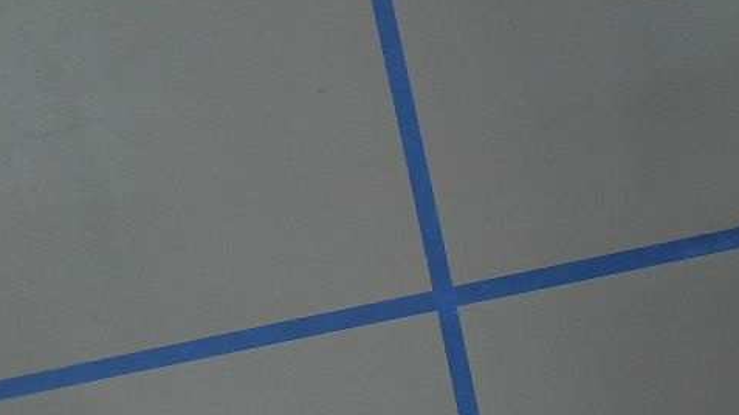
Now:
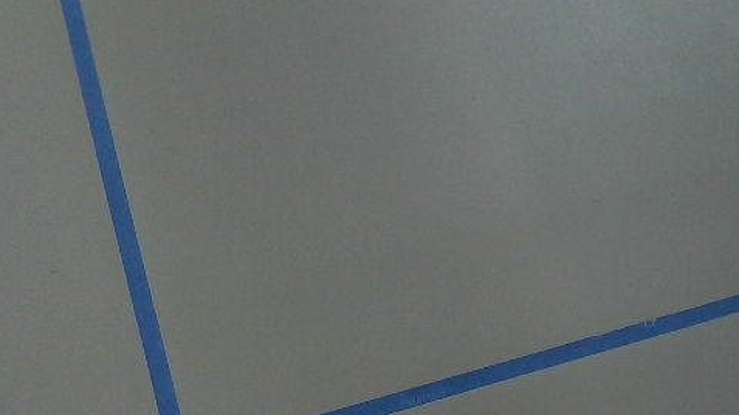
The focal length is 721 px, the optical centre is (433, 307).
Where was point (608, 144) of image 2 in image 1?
out of view
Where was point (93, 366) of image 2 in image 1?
[359, 191]
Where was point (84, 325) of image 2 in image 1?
[350, 148]
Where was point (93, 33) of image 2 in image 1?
out of view
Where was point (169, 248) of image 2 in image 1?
[438, 67]
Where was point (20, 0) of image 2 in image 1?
out of view
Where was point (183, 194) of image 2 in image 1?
[454, 6]
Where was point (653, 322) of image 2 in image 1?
out of view
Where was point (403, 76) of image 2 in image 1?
out of view
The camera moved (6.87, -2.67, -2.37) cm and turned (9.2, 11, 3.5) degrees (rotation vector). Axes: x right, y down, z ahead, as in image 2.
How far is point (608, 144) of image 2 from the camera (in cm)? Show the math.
Same point in image 1: out of view, so can't triangulate
Depth by eye ≈ 42.9 cm
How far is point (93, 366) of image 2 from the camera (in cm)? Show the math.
Same point in image 1: (359, 191)
Lens distortion: small
Corrected for the turn = (359, 191) rotated by (-9.2, -11, -3.5) degrees = (212, 315)
Disparity in x = 212 − 93 = 119 px
Pixels from centre = 212 − 433 = -221 px
Depth = (focal length × move right − pixels from centre × move ahead) / disparity = (721 × 6.87 − (-221) × (-2.37)) / 119 = (4953.27 − 523.77) / 119 = 4429.5 / 119 = 37.2 cm
